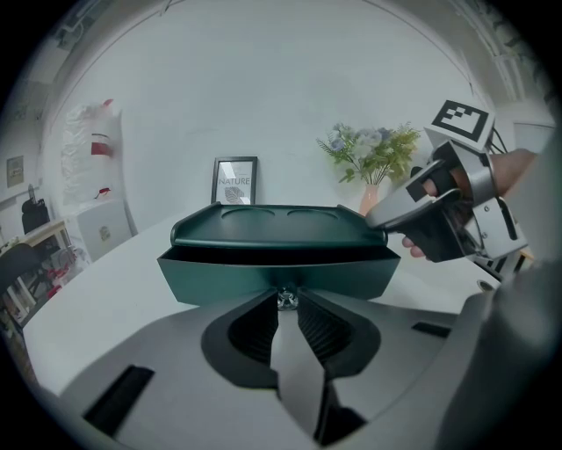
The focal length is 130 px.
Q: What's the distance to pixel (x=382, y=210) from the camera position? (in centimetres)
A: Roughly 12.1 cm.
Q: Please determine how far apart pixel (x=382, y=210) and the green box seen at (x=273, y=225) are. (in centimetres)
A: Best guess: 12.4 cm.
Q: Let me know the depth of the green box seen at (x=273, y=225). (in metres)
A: Somewhere near 0.160 m.
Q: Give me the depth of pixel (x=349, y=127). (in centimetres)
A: Around 33.7 cm.
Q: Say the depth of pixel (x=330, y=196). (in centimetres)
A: Roughly 48.7 cm from the viewpoint.
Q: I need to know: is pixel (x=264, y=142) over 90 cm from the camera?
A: No.
